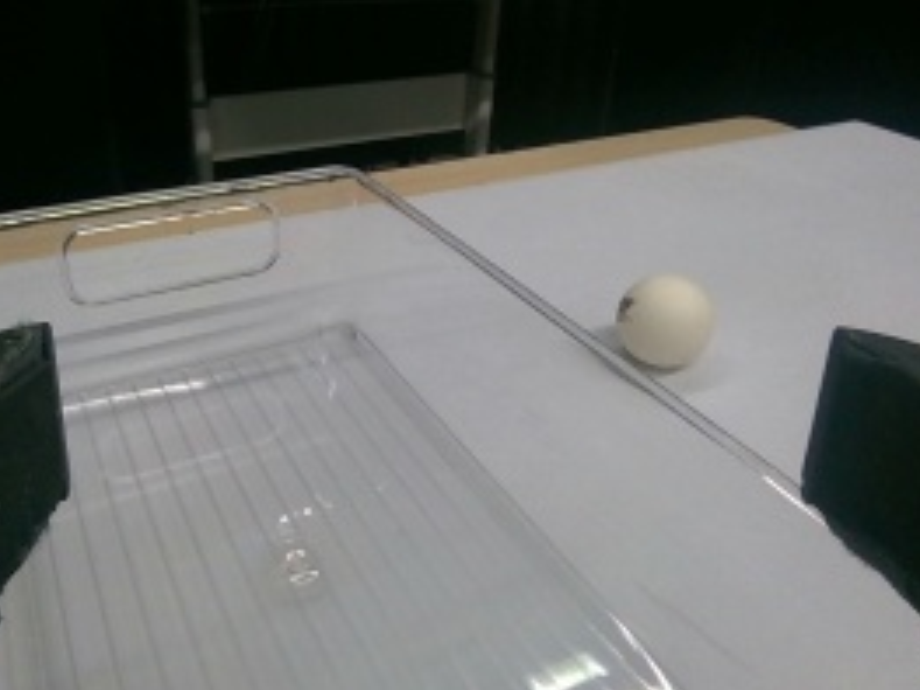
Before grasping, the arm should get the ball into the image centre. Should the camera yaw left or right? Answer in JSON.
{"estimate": "right"}
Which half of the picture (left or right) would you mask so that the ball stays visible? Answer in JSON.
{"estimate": "left"}
